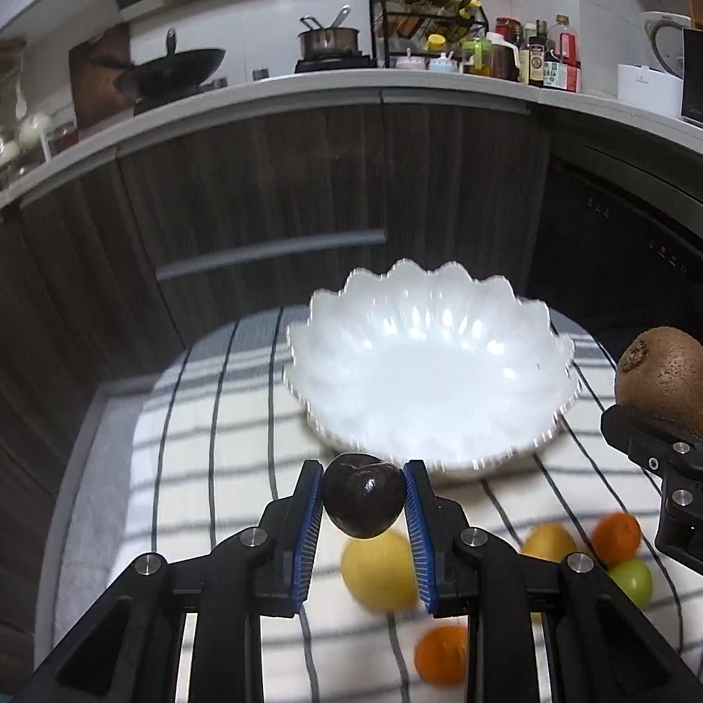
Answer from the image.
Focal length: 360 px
[request] Direction check: does moving the brown kiwi to the white scalloped bowl near (449,371) mean going left or right in the image?
[reply] Left
[request] From the viewpoint of the camera, is the small dark fruit near (361,489) to the right or left of the yellow fruit near (548,542)?
[reply] Left
[request] Destination is the yellow fruit near (548,542). Moving the white scalloped bowl near (449,371) there: closer to the camera or farther from the camera?
[reply] Closer
[request] Is the width of the small dark fruit near (361,489) greater than 0.6 inches?
[reply] Yes
[request] If the yellow fruit near (548,542) stays put, does the small dark fruit near (361,489) need a nudge closer to the camera or farther from the camera to meet it?
[reply] Farther
[request] What depth direction, closer to the camera or farther from it, takes the yellow fruit near (548,542) to the brown kiwi?
[reply] Closer
[request] If the robot picked up the yellow fruit near (548,542), which way would it have to carry it in the image to reach the brown kiwi, down or up?
[reply] Up
[request] To land on the brown kiwi, should the small dark fruit near (361,489) move up or down on screen?
[reply] Up
